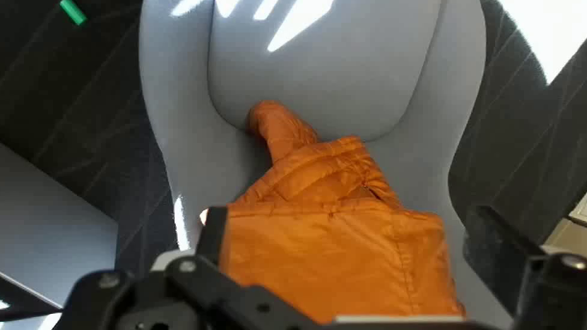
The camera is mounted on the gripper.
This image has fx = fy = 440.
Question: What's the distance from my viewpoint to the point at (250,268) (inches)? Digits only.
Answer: 21.4

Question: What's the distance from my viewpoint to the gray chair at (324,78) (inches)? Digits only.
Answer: 29.6

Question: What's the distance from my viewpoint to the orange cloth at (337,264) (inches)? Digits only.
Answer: 21.7

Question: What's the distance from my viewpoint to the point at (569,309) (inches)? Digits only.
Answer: 3.7

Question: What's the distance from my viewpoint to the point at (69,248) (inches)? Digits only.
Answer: 30.2

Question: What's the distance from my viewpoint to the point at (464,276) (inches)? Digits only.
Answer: 26.0

